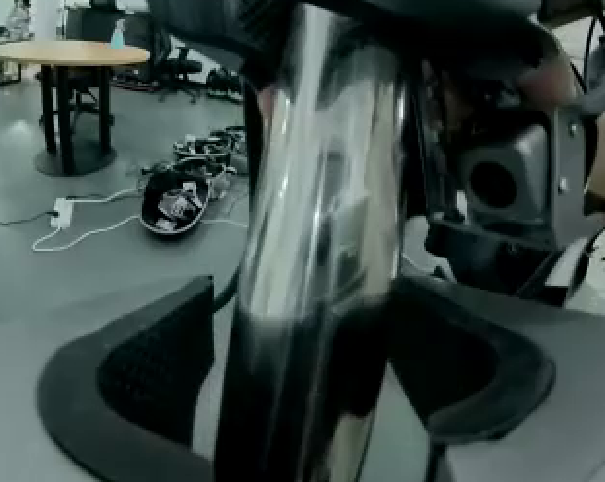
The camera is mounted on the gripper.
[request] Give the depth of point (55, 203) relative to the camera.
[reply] 132.5 centimeters.
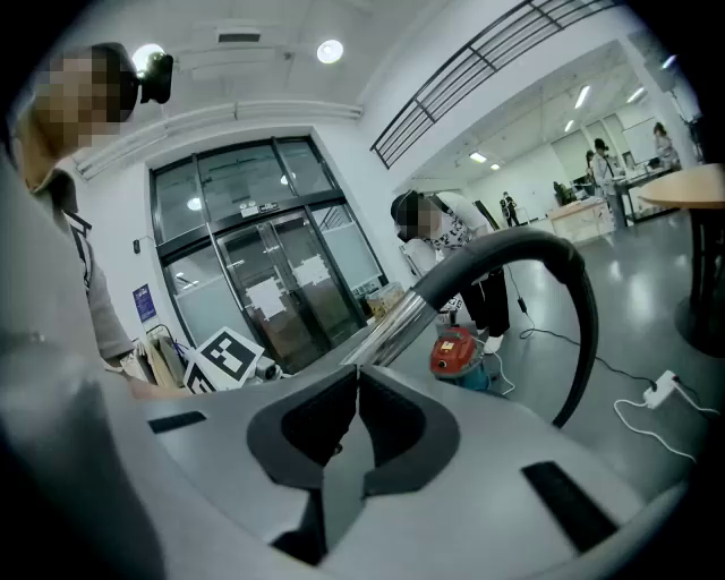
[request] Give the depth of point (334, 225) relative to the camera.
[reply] 329.9 centimeters.
